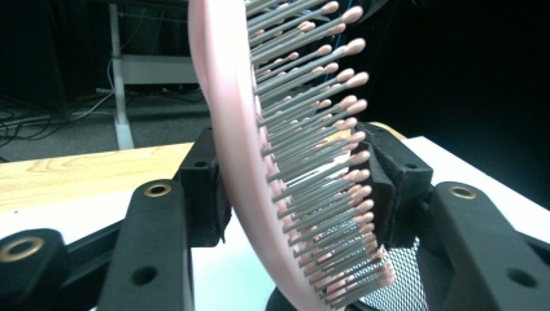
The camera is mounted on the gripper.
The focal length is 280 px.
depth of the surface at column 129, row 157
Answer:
Somewhere near 34.1cm.
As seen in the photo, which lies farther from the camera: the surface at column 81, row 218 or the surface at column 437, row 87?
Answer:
The surface at column 437, row 87 is the farther one.
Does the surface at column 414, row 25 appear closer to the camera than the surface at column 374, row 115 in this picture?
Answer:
Yes.
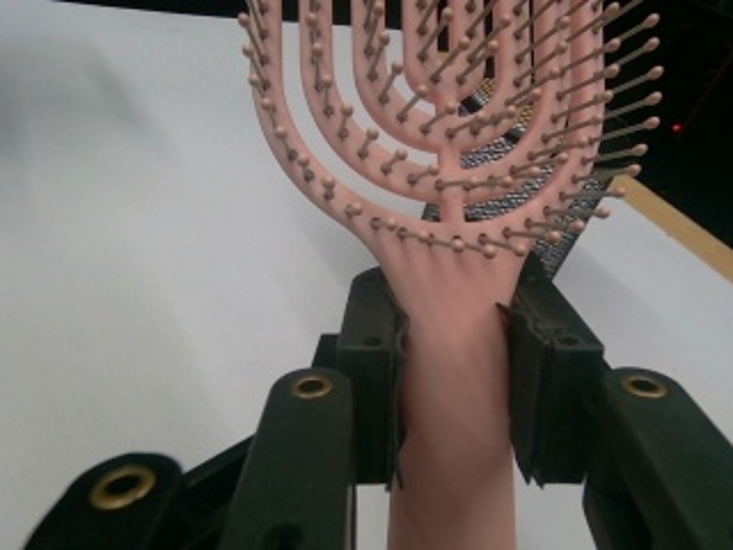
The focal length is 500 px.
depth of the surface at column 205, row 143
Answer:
Somewhere near 32.5cm.
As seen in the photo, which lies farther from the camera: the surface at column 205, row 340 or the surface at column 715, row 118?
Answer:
The surface at column 715, row 118 is the farther one.
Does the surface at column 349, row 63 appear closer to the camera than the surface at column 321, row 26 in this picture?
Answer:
No.
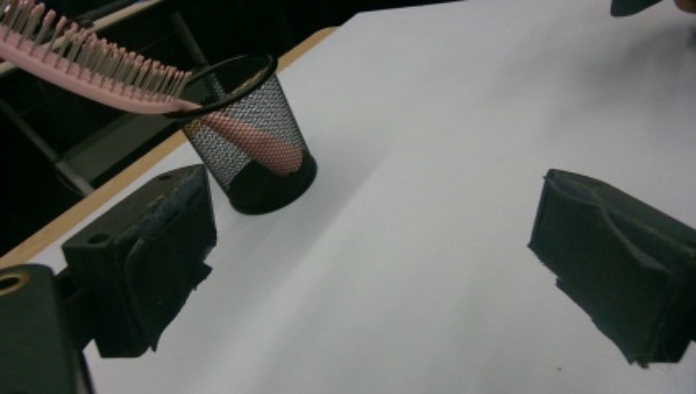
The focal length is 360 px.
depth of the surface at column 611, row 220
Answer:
Somewhere near 7.0cm.
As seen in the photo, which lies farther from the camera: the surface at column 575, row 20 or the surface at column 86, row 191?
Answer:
The surface at column 86, row 191 is the farther one.
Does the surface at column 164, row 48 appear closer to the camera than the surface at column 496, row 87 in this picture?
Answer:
No.
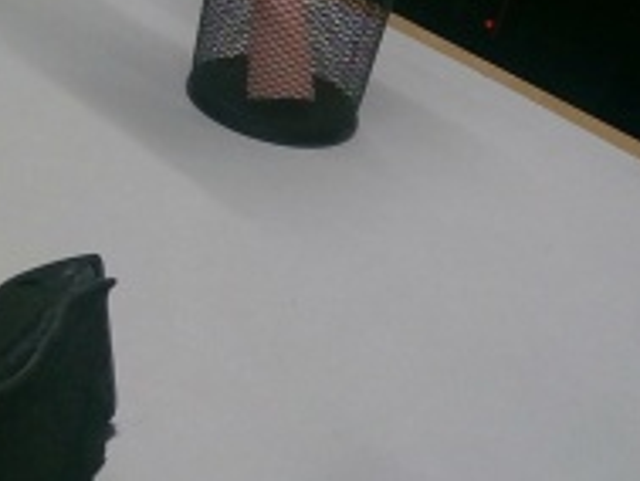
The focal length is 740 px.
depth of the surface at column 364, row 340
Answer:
Somewhere near 23.1cm.
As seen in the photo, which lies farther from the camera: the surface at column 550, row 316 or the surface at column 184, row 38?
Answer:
The surface at column 184, row 38 is the farther one.
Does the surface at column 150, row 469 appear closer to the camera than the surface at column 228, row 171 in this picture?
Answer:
Yes.
